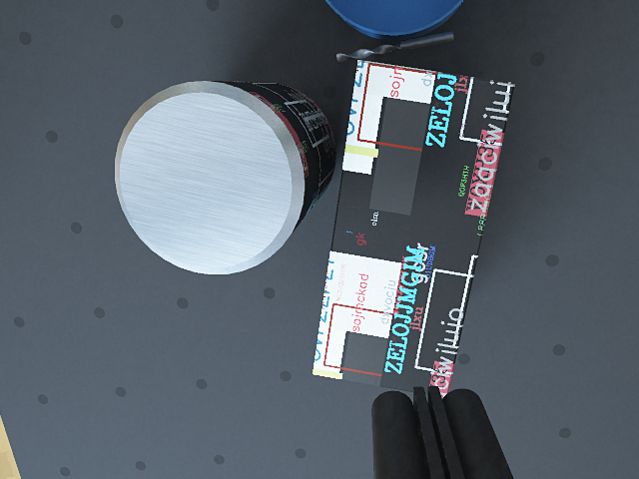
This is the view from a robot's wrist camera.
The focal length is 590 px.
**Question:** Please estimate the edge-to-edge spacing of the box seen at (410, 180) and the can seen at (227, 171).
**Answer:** Around 11 millimeters.

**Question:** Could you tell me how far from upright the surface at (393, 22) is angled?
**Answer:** Around 90 deg.

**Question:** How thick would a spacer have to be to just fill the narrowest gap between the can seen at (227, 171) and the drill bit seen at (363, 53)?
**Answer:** Around 23 millimeters.

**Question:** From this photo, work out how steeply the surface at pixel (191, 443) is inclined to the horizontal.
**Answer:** Around 0 deg.

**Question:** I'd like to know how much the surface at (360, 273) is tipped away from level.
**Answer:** Around 0 deg.

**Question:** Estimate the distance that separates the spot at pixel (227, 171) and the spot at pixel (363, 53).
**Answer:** Around 124 millimeters.

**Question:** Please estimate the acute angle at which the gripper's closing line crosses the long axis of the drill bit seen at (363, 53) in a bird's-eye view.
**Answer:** Around 8 deg.

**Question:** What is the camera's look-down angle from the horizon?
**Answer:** Around 73 deg.

